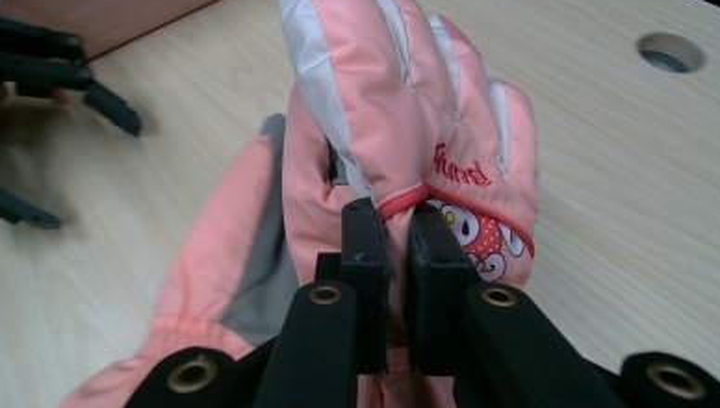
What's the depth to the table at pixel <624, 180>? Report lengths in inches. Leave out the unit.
10.4

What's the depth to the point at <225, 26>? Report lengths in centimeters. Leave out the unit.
35.0

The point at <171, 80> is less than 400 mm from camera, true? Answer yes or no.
yes

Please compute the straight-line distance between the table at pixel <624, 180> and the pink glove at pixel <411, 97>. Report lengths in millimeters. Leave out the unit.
229

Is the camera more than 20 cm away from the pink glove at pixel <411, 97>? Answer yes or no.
no

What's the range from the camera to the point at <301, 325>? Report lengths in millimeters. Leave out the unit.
61

